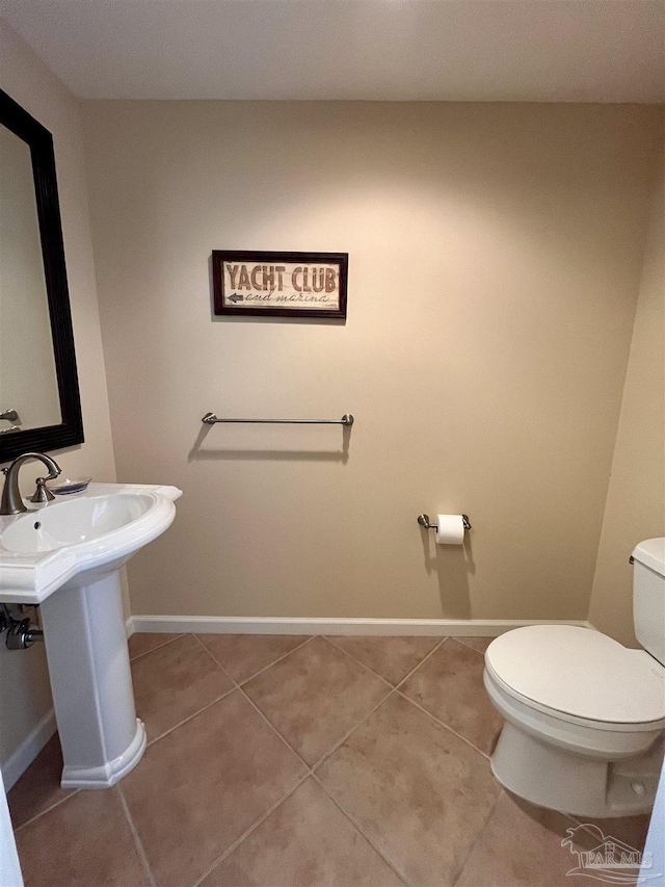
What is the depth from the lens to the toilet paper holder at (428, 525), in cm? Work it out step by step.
Opposite edges: (416, 521), (470, 522)
Actual size across the view ≈ 24.1 cm
Size in pixels = √((470 - 416)² + (522 - 521)²) = 54 px
Focal length ≈ 360 px
Distance from the camera = focal length × actual size / size in pixels = 360 × 24.1 / 54 = 160.7 cm
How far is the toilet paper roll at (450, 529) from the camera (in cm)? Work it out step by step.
Opposite edges: (450, 514), (450, 545)
Actual size across the view ≈ 13.3 cm
Size in pixels = 545 - 514 = 31 px
Distance from the camera = focal length × actual size / size in pixels = 360 × 13.3 / 31 = 154.5 cm
